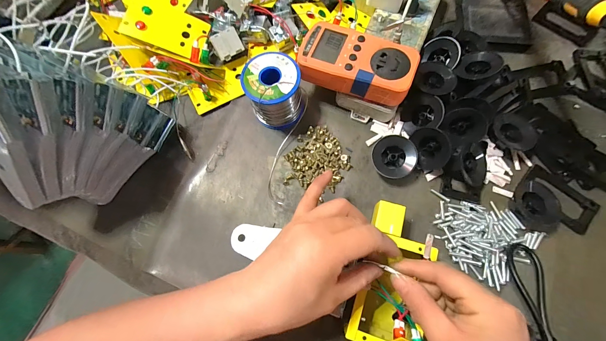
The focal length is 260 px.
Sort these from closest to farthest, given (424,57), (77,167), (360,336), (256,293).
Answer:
(256,293)
(360,336)
(77,167)
(424,57)

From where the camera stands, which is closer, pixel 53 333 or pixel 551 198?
pixel 53 333

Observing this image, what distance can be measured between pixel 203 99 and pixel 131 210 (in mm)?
162

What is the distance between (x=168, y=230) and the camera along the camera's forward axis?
0.294 metres

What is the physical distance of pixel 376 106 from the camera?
0.307 m

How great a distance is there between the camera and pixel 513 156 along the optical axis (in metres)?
0.310

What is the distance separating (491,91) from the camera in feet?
1.048

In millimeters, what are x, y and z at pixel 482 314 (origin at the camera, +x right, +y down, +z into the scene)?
(116, 94, 168)

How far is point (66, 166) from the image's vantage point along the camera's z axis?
9.73 inches

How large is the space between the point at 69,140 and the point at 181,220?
0.415 ft

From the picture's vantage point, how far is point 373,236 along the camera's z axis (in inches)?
7.34

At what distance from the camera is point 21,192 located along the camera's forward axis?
0.758ft

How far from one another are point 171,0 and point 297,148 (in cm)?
26.0

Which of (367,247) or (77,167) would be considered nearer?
(367,247)

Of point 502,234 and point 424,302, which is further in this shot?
point 502,234

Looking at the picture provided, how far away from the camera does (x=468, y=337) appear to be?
16.8 centimetres

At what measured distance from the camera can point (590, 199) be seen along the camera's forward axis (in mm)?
290

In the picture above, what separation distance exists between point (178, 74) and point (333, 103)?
0.217 meters

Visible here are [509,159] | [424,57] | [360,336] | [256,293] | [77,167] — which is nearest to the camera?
[256,293]

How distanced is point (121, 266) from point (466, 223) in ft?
1.284

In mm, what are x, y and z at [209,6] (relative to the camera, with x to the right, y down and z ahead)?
(-134, -235, 372)

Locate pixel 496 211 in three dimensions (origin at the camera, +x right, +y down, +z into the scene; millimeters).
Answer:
(215, 45, 289)

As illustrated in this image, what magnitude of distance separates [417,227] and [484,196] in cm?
8.9
